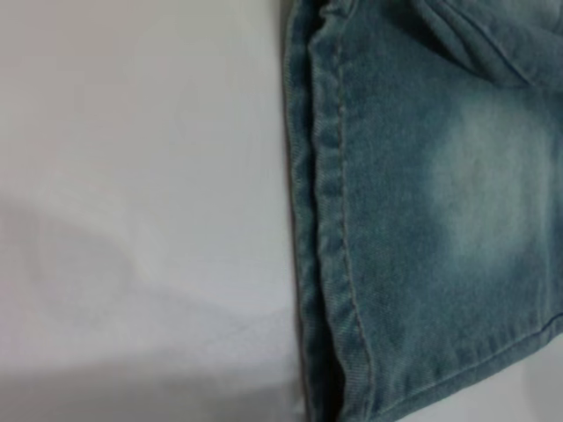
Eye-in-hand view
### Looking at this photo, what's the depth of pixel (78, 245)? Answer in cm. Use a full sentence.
Along the camera's viewing axis, pixel (78, 245) is 13.2 cm out.

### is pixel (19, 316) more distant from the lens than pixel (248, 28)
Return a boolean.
false

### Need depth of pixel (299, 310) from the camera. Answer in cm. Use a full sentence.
From the viewpoint of this photo, pixel (299, 310) is 19.1 cm away.

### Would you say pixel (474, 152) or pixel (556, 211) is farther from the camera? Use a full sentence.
In terms of distance to the camera, between pixel (474, 152) and pixel (556, 211) the larger belongs to pixel (556, 211).

